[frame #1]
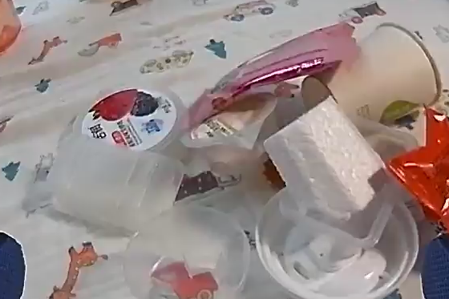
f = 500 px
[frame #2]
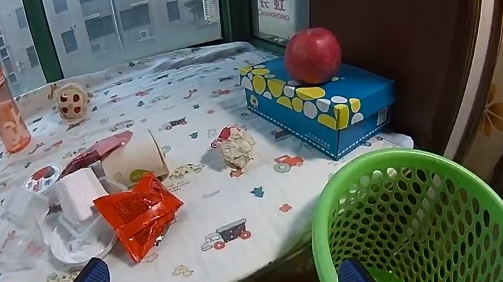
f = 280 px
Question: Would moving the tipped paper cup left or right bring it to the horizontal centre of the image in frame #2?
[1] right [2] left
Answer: 1

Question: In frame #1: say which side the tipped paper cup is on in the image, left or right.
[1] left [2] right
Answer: 2

